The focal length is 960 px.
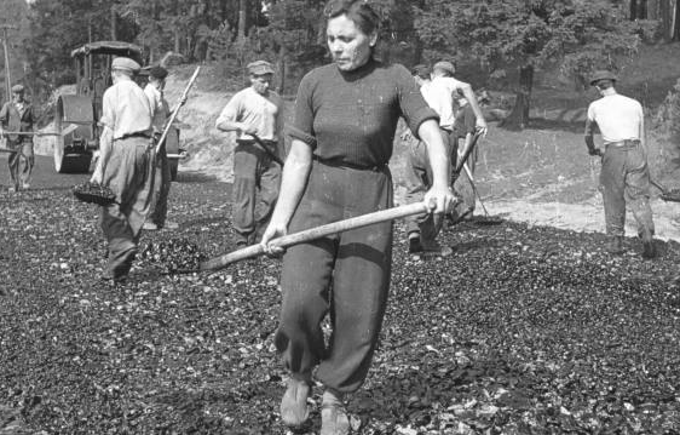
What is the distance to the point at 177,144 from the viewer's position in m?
19.0

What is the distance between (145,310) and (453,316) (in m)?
2.49

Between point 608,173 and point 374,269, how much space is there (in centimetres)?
725

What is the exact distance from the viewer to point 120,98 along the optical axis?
9.13 metres

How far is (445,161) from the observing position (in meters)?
4.56

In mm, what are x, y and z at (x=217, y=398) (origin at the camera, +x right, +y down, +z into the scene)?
(-679, 996, 5368)

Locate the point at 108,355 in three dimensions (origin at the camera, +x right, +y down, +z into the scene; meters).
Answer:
(-1.56, 0.93, 6.56)

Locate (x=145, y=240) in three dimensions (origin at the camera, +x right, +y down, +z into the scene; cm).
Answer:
(-236, 28, 1174)

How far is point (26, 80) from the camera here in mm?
70067

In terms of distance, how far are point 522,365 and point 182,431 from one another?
215 cm

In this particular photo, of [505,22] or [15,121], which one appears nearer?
[15,121]

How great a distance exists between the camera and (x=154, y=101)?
37.5 ft

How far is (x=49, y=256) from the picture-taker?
1074cm

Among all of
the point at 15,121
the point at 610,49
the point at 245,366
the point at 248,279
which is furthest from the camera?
the point at 610,49

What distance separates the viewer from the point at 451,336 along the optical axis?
6782mm

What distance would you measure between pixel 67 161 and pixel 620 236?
1599 cm

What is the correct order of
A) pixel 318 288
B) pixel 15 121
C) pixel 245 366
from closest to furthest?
pixel 318 288
pixel 245 366
pixel 15 121

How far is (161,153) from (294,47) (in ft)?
72.7

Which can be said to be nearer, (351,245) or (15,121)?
(351,245)

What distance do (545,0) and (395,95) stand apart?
2136 centimetres

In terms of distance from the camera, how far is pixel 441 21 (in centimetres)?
2484

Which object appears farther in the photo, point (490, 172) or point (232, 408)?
point (490, 172)

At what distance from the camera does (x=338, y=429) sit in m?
4.57
